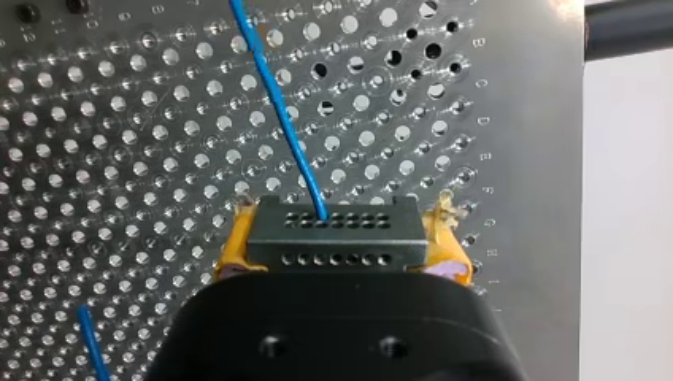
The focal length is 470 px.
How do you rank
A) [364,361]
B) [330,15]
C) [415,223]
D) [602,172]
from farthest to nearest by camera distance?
1. [602,172]
2. [330,15]
3. [415,223]
4. [364,361]

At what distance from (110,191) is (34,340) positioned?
15.3 centimetres

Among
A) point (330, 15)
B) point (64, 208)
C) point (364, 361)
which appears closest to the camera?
point (364, 361)

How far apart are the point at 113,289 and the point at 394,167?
0.702 feet

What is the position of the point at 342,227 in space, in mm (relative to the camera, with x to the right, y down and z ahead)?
(2, 8, 118)

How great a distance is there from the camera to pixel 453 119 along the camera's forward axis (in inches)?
10.14

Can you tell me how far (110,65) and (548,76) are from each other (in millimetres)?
239

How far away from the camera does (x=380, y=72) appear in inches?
9.97

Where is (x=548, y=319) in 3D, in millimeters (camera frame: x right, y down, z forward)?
(133, 77, 298)

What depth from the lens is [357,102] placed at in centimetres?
26.1

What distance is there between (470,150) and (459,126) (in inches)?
0.59

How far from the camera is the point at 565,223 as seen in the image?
10.71 inches

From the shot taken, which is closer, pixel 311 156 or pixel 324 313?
pixel 324 313

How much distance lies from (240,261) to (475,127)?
181 millimetres

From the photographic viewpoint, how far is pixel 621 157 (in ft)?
0.936

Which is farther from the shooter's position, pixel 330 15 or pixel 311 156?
pixel 311 156

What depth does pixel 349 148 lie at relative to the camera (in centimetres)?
27.2

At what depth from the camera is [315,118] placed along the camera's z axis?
268 mm

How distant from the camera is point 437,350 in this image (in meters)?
0.070

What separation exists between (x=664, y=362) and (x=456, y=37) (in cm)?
26.4

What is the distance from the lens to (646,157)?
0.283 metres

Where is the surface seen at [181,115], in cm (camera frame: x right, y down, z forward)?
(-8.9, -4.8, 27.7)

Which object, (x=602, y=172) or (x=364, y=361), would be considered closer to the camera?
(x=364, y=361)
